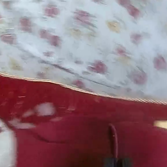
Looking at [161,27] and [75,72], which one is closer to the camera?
[161,27]

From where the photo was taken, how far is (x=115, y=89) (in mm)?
335

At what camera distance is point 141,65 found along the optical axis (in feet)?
1.016

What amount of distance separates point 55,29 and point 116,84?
0.154 metres

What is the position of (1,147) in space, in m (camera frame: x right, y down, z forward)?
(-0.129, 0.088, 0.235)

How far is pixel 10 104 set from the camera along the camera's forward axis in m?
0.308

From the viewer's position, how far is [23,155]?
19.6cm

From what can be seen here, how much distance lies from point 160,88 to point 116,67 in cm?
9.8

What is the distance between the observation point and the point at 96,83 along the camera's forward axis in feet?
1.107

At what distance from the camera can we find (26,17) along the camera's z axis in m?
0.316

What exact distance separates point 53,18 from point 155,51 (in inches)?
7.71

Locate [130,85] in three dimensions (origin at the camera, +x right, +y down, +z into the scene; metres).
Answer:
(0.090, 0.004, 0.327)

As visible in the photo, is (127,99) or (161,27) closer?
(161,27)

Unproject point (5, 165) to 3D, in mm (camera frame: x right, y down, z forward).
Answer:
(-112, 103, 205)

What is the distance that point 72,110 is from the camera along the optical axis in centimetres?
29.9

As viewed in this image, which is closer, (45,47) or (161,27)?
(161,27)

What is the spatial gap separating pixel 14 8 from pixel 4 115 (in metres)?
0.206

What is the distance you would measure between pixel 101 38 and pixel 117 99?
12.0 cm

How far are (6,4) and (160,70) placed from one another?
33.5 centimetres

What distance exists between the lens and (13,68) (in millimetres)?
349

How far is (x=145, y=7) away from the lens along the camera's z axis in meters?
0.285
